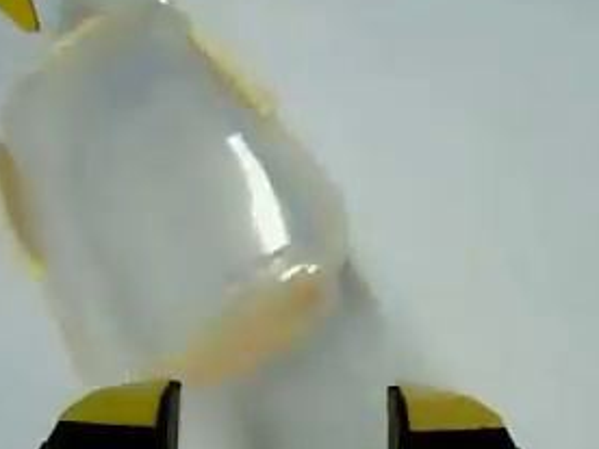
### Which object, the point at (x=363, y=233) or the point at (x=313, y=428), has more distance to the camera?
point at (x=363, y=233)

### The point at (x=51, y=7) or the point at (x=311, y=306): which one is nearer the camera?
point at (x=311, y=306)

### Could you work out the distance between the point at (x=469, y=324) and the point at (x=55, y=237), in millimeters? Digits only.
228

